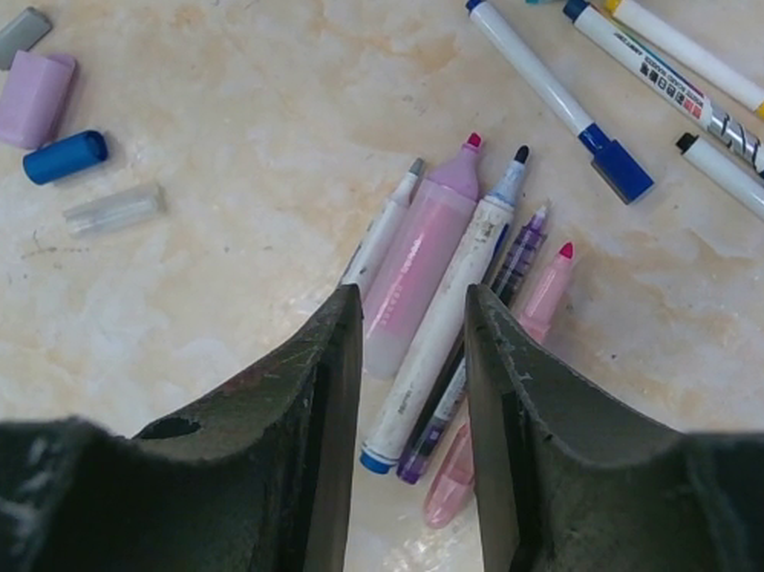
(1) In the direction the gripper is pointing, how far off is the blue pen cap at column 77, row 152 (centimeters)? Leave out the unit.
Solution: 11.8
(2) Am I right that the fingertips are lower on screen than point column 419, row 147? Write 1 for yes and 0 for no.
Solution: 1
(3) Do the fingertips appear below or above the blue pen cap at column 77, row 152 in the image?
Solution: below
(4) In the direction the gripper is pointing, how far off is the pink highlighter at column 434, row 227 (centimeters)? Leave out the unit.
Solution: 8.1
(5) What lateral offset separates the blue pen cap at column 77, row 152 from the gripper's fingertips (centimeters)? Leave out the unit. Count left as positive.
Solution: +14.5
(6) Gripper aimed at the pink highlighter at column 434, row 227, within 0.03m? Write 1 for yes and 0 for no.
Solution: 0
